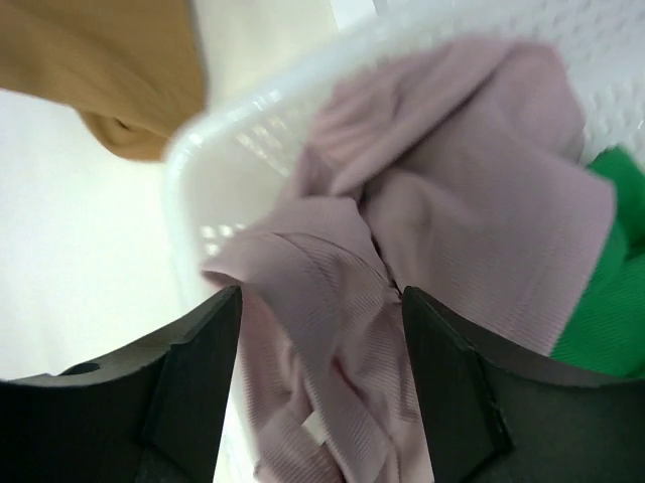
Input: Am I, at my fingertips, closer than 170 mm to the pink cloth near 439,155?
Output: Yes
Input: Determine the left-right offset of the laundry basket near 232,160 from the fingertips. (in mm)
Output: The side-to-side move that centers the gripper on the laundry basket near 232,160 is 51 mm left.
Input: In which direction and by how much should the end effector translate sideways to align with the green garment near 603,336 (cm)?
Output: For the fingers to line up with the green garment near 603,336, the hand should shift 11.1 cm right.
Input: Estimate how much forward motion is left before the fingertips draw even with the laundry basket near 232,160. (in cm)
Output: In the gripper's forward direction, the gap from the tips to the laundry basket near 232,160 measures 9.8 cm.
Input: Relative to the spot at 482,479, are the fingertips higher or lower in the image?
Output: The fingertips are higher in the image.
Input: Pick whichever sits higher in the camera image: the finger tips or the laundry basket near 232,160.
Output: In the camera image, the laundry basket near 232,160 appears higher than the finger tips.
